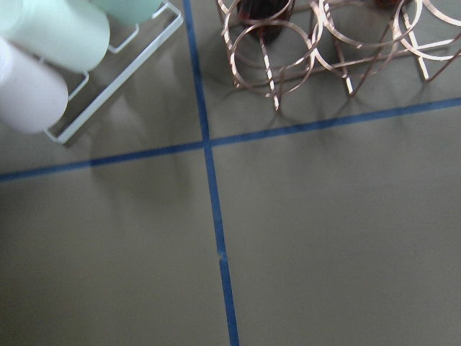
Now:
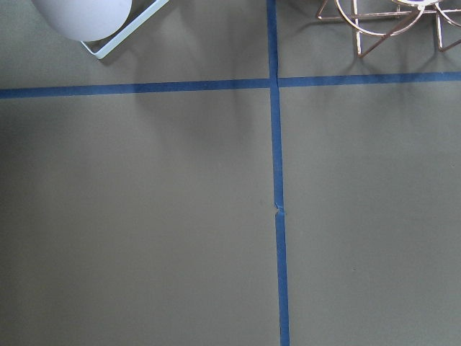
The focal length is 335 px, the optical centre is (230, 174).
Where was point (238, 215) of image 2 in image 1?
[185, 266]
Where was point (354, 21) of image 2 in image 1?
[269, 83]
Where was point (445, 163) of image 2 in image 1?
[375, 197]
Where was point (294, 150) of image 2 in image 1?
[231, 200]
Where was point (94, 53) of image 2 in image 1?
[58, 139]
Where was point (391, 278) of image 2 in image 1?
[340, 316]
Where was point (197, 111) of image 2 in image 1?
[143, 176]
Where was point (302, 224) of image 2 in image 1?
[246, 269]
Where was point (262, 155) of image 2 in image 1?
[202, 208]
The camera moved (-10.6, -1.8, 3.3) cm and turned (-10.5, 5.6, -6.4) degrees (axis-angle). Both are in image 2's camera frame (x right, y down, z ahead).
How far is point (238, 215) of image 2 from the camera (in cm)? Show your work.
In image 1: (185, 266)
Lens distortion: small
Without the rotation = (185, 266) rotated by (10.5, -5.6, 6.4) degrees = (147, 196)
Shift in x = 147 - 238 = -91 px
Pixels from centre = 147 - 230 = -83 px
Depth = (focal length * move right - pixels from centre * move ahead) / shift = (335 * (-10.6) - (-83) * 3.3) / (-91) = (-3551 - (-273.9)) / (-91) = -3277.1 / (-91) = 36.0 cm
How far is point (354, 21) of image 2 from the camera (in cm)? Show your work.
In image 1: (269, 83)
Lens distortion: small
Without the rotation = (269, 83) rotated by (10.5, -5.6, 6.4) degrees = (252, 18)
Shift in x = 252 - 354 = -102 px
Pixels from centre = 252 - 230 = 22 px
Depth = (focal length * move right - pixels from centre * move ahead) / shift = (335 * (-10.6) - 22 * 3.3) / (-102) = (-3551 - 72.6) / (-102) = -3623.6 / (-102) = 35.5 cm
